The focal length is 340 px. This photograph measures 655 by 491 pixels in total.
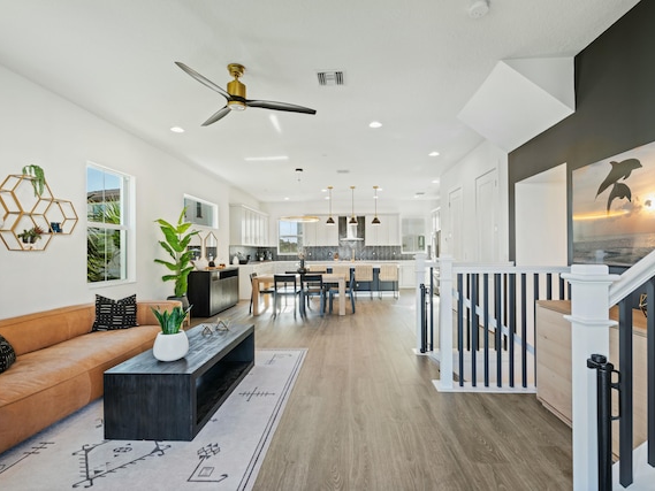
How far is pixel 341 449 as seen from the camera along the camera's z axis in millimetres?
2127

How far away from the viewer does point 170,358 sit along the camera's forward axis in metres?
2.47

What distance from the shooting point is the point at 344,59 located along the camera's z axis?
9.59 ft

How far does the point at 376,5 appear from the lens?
2.27 meters

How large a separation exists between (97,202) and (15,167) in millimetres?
1184

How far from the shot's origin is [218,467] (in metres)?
1.96

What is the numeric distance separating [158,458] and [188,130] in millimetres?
3878

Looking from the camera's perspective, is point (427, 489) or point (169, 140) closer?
point (427, 489)

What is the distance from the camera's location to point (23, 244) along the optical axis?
329cm

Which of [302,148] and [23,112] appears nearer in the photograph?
[23,112]

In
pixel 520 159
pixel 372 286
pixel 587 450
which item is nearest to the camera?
pixel 587 450

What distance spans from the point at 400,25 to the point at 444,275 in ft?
6.50

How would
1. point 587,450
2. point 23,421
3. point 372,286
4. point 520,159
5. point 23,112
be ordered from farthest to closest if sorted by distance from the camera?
point 372,286 → point 520,159 → point 23,112 → point 23,421 → point 587,450

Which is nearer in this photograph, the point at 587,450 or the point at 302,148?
the point at 587,450

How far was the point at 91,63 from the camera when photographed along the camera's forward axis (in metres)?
3.04

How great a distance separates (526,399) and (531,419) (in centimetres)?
36

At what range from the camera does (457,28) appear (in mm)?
2491

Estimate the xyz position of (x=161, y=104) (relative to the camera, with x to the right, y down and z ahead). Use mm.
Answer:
(-1818, -1558, 3813)

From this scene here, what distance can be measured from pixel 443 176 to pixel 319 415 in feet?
19.5

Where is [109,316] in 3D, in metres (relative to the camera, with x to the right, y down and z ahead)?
(-2.29, 0.75, 3.67)

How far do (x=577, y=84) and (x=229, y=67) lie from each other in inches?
121

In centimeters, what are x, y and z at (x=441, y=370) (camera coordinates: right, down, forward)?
(101, 111, 300)

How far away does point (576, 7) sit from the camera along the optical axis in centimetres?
230
